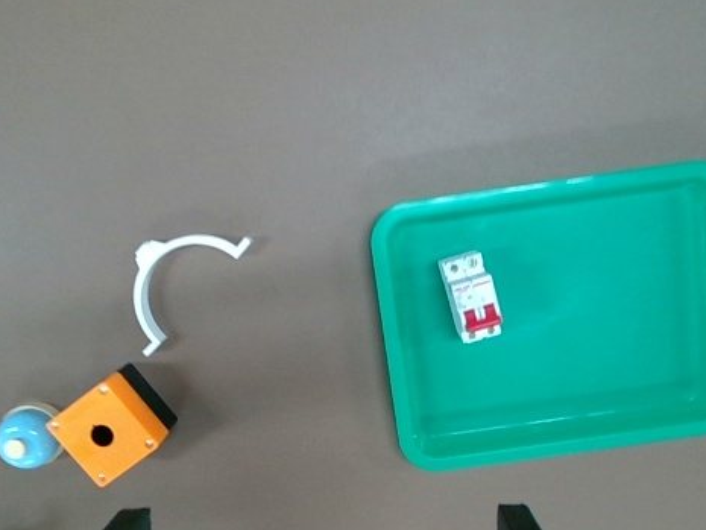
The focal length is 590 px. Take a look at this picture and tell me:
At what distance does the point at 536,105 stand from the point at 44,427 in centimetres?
55.9

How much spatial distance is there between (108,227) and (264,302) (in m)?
0.17

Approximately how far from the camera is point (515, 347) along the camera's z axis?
0.58 meters

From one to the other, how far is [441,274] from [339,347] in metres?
0.12

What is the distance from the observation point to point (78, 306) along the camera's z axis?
58.4 centimetres

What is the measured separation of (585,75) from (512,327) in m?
0.24

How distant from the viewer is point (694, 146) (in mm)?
545

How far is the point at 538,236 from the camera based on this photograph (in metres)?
0.56

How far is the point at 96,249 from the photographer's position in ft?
1.89

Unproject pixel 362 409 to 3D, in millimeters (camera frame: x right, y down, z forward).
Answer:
(10, 147, 591)

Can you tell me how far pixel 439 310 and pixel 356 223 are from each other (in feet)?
0.38

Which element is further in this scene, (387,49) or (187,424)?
(187,424)

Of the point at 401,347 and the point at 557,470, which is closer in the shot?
the point at 401,347

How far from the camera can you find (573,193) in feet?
1.77

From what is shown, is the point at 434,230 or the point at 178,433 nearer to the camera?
the point at 434,230

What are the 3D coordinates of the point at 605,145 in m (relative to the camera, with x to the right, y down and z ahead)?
(0.234, -0.111, 0.547)

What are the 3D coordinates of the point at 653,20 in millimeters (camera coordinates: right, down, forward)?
(269, -218, 531)

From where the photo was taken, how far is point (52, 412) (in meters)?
0.59

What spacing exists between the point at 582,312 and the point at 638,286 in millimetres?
59

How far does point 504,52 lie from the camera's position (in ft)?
1.77

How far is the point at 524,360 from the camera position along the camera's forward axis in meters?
0.58
